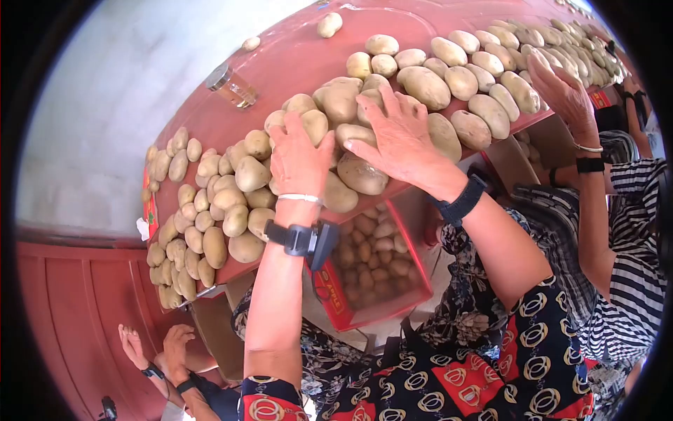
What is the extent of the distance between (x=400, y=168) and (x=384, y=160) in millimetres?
21

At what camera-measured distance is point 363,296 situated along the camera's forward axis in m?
0.67

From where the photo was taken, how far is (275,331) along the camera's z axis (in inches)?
8.83

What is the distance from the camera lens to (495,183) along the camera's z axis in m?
0.61

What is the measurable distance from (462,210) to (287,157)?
212 mm

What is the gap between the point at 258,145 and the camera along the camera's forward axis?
0.35 meters

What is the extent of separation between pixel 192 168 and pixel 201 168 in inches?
6.61

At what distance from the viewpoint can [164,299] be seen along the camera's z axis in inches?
18.26

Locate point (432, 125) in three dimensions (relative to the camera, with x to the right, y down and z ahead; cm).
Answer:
(14.0, -15.8, 29.6)

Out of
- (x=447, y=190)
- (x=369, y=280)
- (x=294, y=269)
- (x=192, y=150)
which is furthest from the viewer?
(x=369, y=280)

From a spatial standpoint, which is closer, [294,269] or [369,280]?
[294,269]

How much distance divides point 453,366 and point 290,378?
0.715ft

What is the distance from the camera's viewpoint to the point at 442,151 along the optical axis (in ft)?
0.96

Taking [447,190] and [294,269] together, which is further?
[294,269]

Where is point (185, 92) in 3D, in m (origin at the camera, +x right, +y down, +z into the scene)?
(-0.641, -0.537, 0.575)

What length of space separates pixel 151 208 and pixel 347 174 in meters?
0.78

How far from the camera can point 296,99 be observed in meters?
0.31

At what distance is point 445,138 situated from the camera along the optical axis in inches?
11.23

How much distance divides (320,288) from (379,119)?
40.8cm

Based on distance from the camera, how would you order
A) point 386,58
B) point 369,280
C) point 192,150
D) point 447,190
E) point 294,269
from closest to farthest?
point 447,190
point 294,269
point 386,58
point 192,150
point 369,280

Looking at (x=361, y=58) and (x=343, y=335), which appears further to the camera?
(x=343, y=335)

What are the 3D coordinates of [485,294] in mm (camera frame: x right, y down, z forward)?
(207, 101, 253)

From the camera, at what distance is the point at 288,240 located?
0.23 metres
